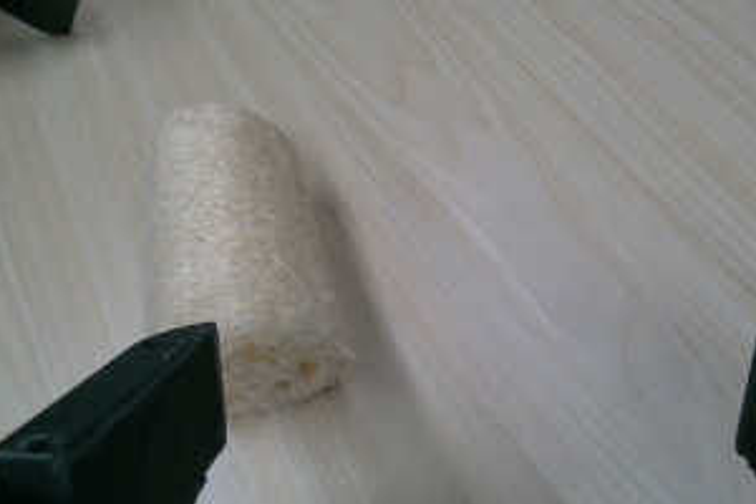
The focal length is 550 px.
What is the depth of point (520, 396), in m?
0.160
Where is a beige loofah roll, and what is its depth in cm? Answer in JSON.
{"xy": [238, 263], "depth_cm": 12.7}
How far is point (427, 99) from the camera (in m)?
0.217
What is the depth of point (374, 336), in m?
0.171
